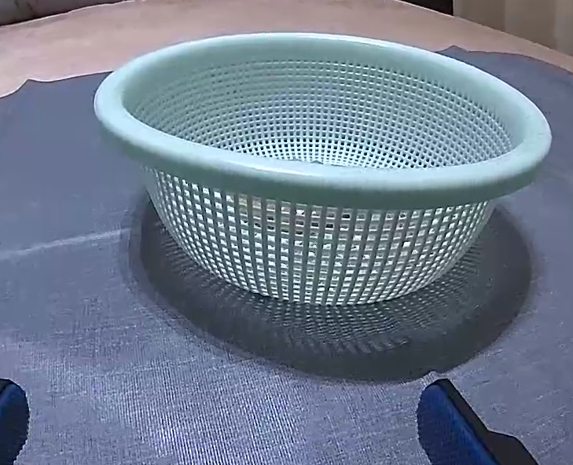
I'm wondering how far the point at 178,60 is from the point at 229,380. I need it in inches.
~7.0 inches
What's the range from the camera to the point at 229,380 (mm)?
~167 millimetres
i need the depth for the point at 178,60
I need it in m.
~0.255 metres
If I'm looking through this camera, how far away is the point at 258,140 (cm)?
~29.2 centimetres
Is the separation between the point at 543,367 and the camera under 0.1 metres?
no
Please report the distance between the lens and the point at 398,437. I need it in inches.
~5.9 inches
